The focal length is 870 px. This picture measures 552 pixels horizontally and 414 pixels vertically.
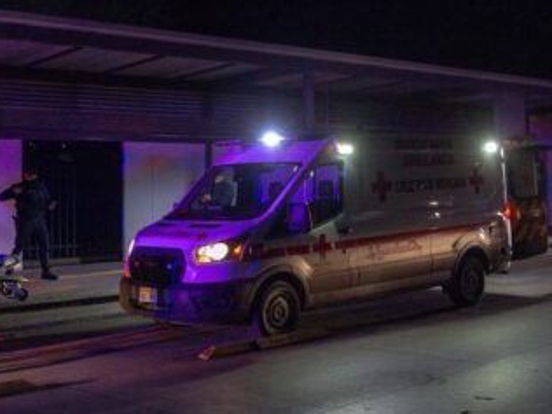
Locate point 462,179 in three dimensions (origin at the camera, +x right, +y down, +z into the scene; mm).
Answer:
(2676, -403, 12429)

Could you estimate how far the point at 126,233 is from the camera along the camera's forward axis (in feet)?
58.3

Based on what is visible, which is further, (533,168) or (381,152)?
(533,168)

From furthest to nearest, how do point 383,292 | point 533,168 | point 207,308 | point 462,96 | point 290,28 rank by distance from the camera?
point 290,28
point 462,96
point 533,168
point 383,292
point 207,308

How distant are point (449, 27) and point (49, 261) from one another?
995 inches

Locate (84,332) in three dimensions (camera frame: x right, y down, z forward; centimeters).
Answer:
(-236, 155, 1103)

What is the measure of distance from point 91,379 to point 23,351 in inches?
70.8

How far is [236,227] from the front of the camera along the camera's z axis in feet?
31.8

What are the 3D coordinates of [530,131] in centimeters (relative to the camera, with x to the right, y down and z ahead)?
(734, -217, 2481)

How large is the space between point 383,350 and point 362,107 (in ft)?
41.2

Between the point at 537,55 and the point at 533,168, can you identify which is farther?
the point at 537,55

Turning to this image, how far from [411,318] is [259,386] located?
13.4 feet

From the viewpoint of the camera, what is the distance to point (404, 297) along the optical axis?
13.7m

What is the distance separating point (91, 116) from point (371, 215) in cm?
603

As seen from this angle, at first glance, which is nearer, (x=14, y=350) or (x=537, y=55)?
(x=14, y=350)

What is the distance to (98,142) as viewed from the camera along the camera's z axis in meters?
17.5

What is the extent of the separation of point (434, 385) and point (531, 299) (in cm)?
578

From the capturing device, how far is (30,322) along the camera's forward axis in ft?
39.3

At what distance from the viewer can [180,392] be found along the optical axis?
25.6 feet

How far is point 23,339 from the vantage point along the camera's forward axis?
10.6 m

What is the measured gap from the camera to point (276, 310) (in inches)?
397

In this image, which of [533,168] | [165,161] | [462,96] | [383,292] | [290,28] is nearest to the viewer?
[383,292]

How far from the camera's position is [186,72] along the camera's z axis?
17.3 metres
